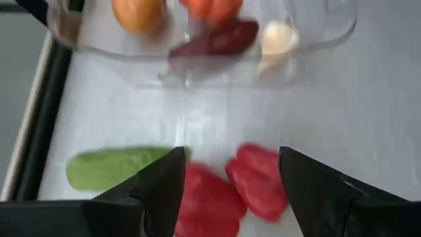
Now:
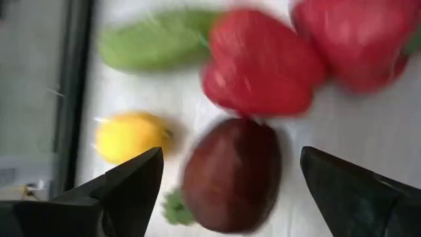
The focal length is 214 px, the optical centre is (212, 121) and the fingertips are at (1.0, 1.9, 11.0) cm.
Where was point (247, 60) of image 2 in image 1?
[199, 211]
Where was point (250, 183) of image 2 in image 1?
out of view
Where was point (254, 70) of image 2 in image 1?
[204, 217]
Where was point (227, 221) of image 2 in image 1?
out of view
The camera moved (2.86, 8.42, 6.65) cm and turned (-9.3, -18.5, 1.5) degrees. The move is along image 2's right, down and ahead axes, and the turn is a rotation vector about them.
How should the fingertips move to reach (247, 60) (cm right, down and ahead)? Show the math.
Match in image 1: (199, 211)
Lens distortion: small
Corrected for the turn = (199, 211) rotated by (9.3, 18.5, -1.5) degrees = (270, 174)
Disparity in y = 174 - 60 = 114 px
Pixels from centre = 174 - 121 = 53 px
Depth = (focal length * move down - pixels from centre * move ahead) / disparity = (214 * 8.42 - 53 * 6.65) / 114 = (1801.88 - 352.45) / 114 = 1449.43 / 114 = 12.7 cm
Right of the camera = (x - centre x) * depth / focal length = (247 - 212) * 12.7 / 214 = 2.1 cm
Down from the camera = (y - centre y) * depth / focal length = (60 - 121) * 12.7 / 214 = -3.6 cm
Offset = (right, down, depth) - fingertips = (2.1, -3.6, 12.7) - (1.0, 1.9, 11.0) = (1.1, -5.5, 1.7) cm
Between the fingers? no
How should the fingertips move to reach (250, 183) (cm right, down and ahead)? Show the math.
Match in image 1: out of view, so can't triangulate
Estimated depth: about 12.1 cm
Right of the camera = (x - centre x) * depth / focal length = (250 - 212) * 12.1 / 214 = 2.1 cm
Down from the camera = (y - centre y) * depth / focal length = (183 - 121) * 12.1 / 214 = 3.5 cm
Offset = (right, down, depth) - fingertips = (2.1, 3.5, 12.1) - (1.0, 1.9, 11.0) = (1.1, 1.6, 1.1) cm
Between the fingers? no
